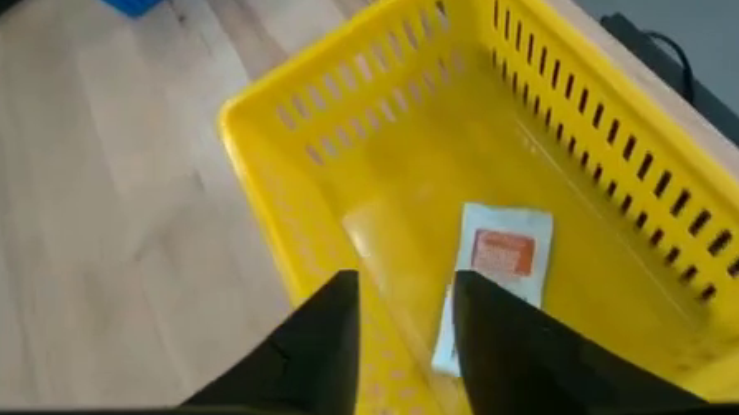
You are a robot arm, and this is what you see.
The distance from the camera to the point at <524, 101> comes out to 21 cm.
The distance between the lens and the point at <386, 212> is 22 cm.
distance from the point at <386, 212> to the point at <190, 338> is roughly 10 cm
In this photo, of the point at <476, 27> and the point at <45, 151>, the one closer to the camera is the point at <476, 27>.
The point at <138, 22> has a depth from the camera of 32 cm.
